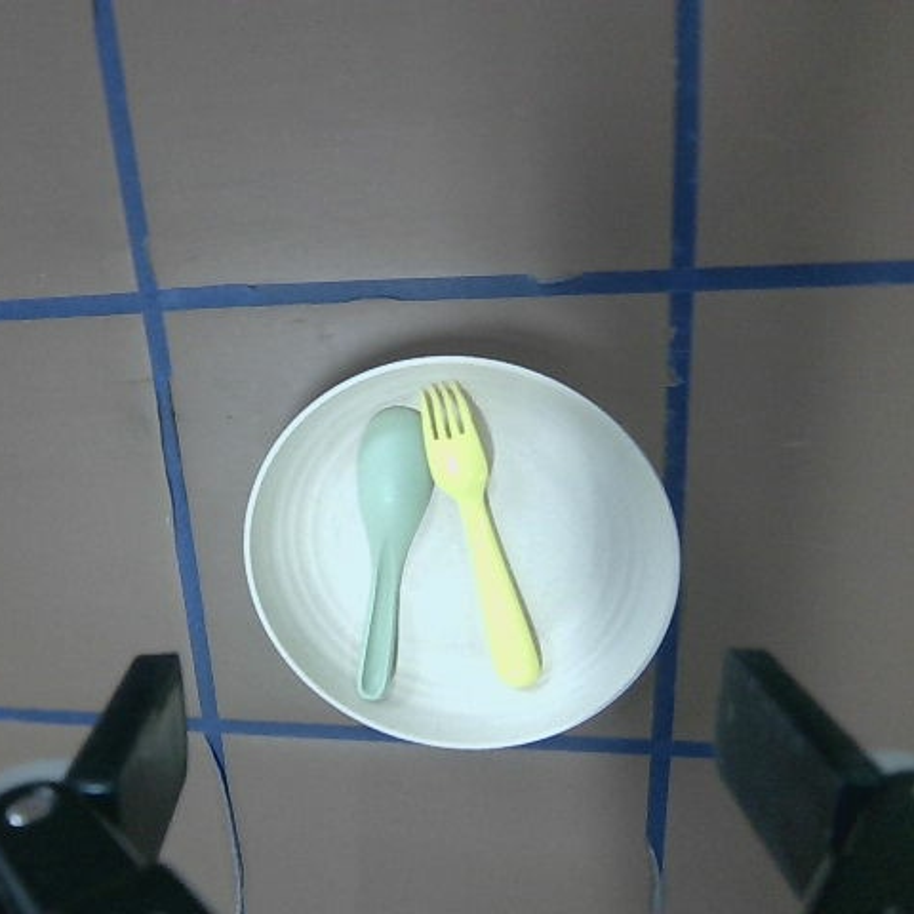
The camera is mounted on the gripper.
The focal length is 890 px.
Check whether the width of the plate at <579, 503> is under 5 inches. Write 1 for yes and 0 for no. 0
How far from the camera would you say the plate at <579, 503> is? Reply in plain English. In camera coordinates, the plate at <579, 503> has a depth of 16.5 inches.
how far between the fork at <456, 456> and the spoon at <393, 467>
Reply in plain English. The estimated distance from the spoon at <393, 467> to the fork at <456, 456> is 1.2 inches.
